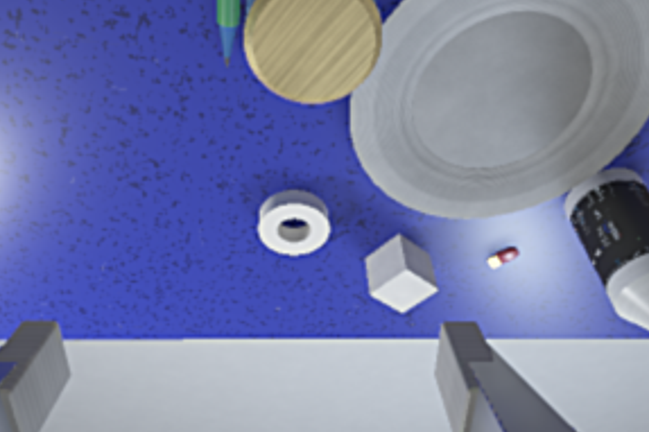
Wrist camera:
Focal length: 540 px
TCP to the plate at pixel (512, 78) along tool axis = 32.5 centimetres
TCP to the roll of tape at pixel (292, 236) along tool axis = 36.5 centimetres
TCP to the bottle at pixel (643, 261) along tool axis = 26.5 centimetres
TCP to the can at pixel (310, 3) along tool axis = 17.7 centimetres
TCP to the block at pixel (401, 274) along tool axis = 34.0 centimetres
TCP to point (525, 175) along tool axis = 34.9 centimetres
